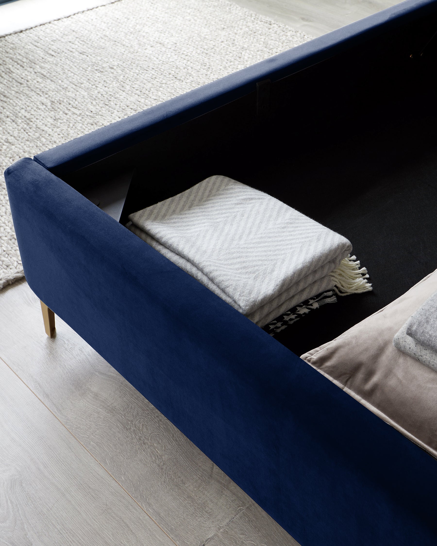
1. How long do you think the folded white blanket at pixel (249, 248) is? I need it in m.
0.48
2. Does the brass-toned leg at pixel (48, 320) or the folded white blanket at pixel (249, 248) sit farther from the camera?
brass-toned leg
